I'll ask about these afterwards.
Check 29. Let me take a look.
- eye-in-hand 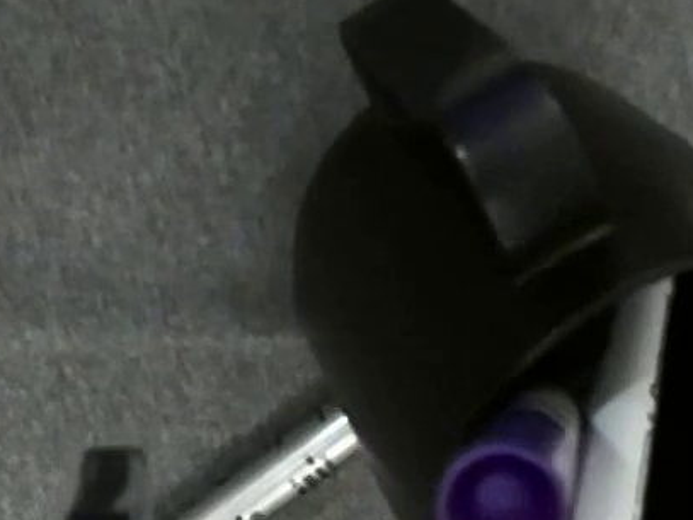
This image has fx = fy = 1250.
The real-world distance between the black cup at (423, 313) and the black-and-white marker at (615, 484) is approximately 2 inches.
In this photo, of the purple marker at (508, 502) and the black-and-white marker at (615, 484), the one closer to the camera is the purple marker.
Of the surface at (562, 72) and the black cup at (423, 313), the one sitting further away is the surface at (562, 72).
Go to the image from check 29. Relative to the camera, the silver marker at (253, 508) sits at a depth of 12 inches.
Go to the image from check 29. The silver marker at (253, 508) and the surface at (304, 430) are 1 inch apart.
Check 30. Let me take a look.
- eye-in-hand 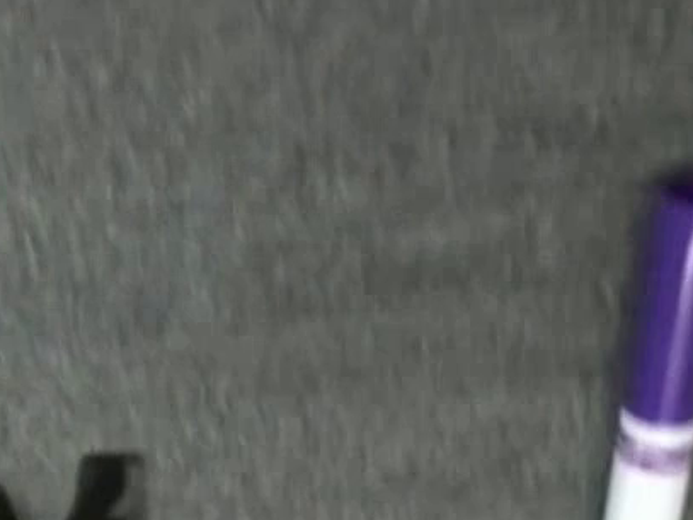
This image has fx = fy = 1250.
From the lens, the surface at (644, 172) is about 9 inches away.
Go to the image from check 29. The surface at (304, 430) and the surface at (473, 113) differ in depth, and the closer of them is the surface at (473, 113).
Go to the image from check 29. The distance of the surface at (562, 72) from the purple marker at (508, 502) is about 4 inches.
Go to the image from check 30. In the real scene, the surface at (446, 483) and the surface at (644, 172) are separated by 3 inches, point to point.
